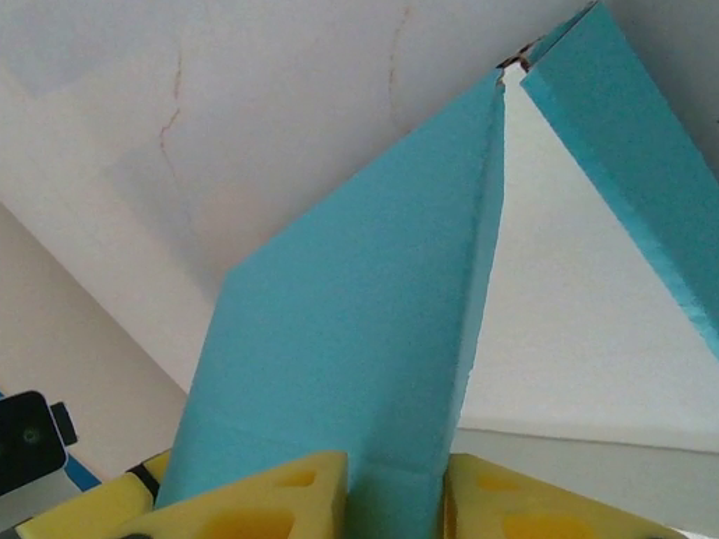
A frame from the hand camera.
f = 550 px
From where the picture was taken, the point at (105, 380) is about 69.4cm away.
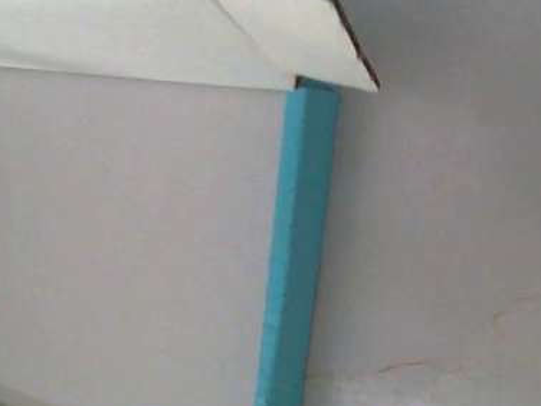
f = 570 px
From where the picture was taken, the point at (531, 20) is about 12.7cm away.
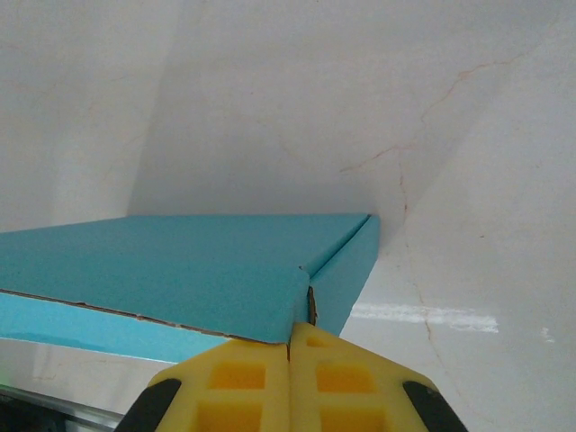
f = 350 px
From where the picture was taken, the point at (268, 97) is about 22.5cm away.
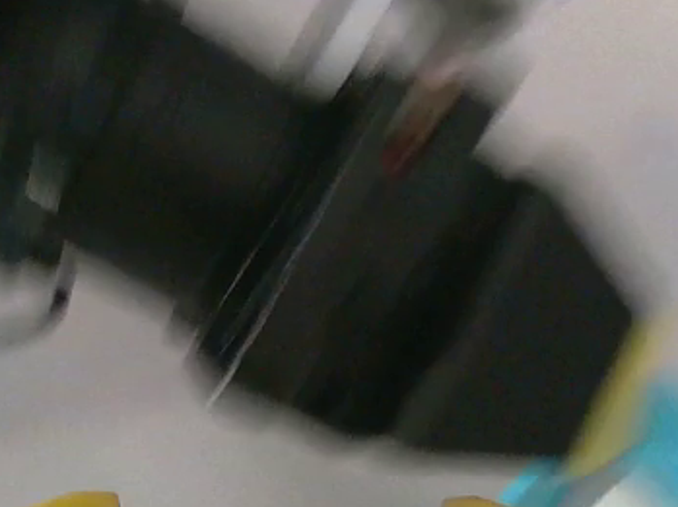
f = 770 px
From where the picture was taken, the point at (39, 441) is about 29.2cm away.
